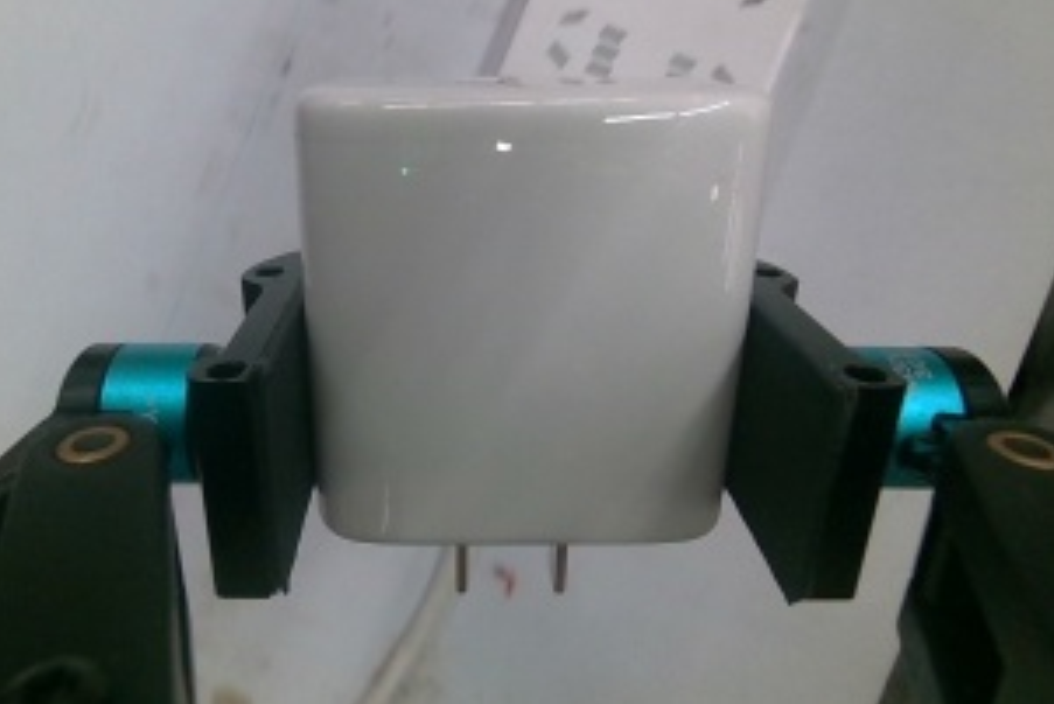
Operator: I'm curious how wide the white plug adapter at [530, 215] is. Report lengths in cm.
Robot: 5.1 centimetres
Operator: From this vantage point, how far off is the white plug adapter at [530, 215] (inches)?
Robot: 3.2 inches
